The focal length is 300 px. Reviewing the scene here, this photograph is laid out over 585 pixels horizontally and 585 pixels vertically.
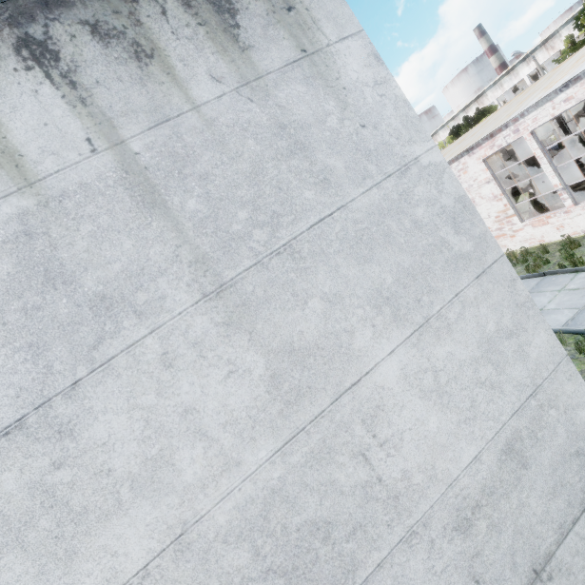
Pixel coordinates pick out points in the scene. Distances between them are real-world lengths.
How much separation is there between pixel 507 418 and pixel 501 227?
532 inches

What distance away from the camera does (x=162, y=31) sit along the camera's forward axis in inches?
100

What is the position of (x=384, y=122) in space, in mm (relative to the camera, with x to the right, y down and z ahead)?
(925, -1709, 3044)

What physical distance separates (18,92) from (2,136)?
1.20ft

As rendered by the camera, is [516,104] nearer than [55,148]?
No

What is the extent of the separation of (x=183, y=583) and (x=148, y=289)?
217 centimetres

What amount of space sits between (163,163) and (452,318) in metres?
3.01

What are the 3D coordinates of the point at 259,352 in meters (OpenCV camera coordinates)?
(-0.28, 0.50, 2.53)

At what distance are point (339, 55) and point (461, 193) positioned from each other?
1866 millimetres

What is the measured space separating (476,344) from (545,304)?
26.5ft

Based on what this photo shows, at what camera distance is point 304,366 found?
8.58ft

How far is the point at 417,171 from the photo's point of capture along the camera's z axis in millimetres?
3092

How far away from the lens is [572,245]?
11.1 meters

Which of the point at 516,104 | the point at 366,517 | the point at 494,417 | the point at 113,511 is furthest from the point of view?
the point at 516,104

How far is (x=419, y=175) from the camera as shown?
3094mm

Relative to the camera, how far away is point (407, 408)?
283 centimetres

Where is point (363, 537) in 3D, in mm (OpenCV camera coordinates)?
(604, 2083, 2620)

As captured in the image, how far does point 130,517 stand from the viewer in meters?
2.19

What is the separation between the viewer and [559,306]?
8.51 m

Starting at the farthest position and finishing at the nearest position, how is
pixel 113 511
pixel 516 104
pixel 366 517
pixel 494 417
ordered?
pixel 516 104 → pixel 494 417 → pixel 366 517 → pixel 113 511

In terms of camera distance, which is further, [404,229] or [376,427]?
[404,229]

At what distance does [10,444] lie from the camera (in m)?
2.05

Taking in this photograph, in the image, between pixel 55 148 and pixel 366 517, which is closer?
pixel 55 148
